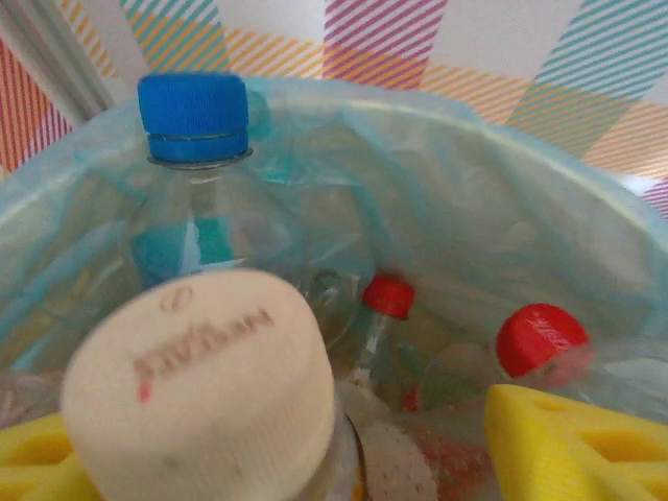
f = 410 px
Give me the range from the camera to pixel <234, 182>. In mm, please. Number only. 134
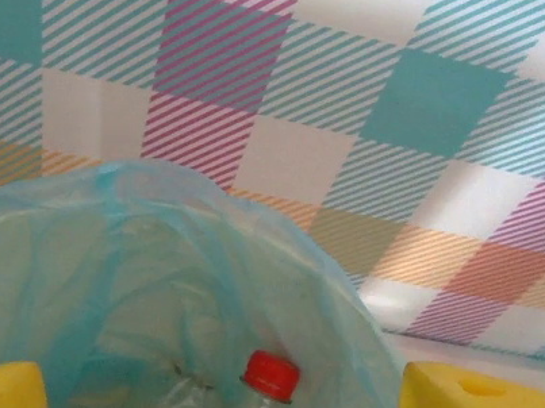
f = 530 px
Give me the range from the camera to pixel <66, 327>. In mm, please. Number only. 303
